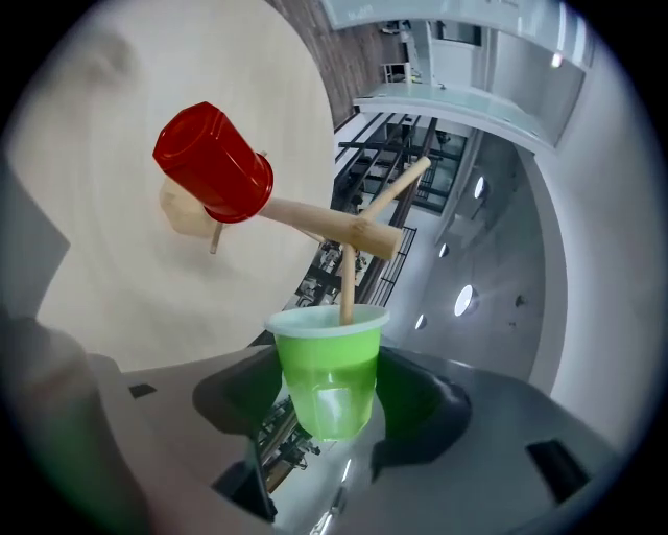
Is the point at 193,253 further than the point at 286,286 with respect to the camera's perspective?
No

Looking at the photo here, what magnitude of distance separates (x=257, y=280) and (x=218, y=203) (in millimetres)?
367

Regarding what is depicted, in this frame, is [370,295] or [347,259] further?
[370,295]

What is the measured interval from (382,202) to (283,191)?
372mm

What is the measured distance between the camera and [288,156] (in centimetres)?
35.5

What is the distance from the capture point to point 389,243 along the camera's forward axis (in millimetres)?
82

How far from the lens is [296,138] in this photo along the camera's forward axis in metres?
0.35

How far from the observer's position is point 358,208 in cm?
641.5

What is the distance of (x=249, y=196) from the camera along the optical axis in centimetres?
11.2

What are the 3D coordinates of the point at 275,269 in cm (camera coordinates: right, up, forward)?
(-18.0, 0.1, 48.4)

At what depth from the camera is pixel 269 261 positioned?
45.6 cm

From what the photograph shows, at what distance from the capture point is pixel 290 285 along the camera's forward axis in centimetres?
59.1

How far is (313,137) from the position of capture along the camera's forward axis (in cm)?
38.6

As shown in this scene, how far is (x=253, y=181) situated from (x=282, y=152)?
12.93 inches

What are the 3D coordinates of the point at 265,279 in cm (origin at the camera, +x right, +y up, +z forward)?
(-20.4, -3.2, 46.7)

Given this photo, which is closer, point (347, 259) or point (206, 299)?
point (347, 259)

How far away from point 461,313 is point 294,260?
8.096 ft

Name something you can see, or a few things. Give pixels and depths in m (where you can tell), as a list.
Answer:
- mug tree (323,221): 0.102 m
- thin wooden peg (344,279)
- red cup (214,162)
